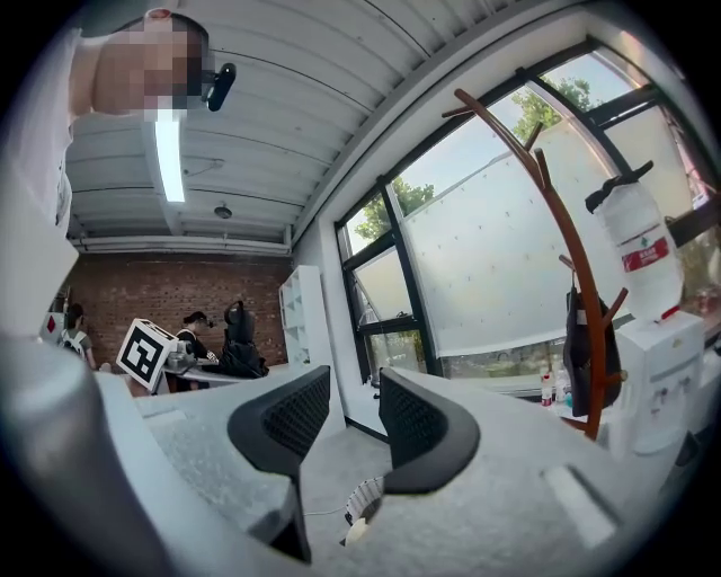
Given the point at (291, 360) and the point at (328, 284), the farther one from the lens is the point at (291, 360).
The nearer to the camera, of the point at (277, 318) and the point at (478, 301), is the point at (478, 301).
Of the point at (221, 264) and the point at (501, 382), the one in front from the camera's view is the point at (501, 382).
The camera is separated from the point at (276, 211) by 229 cm.
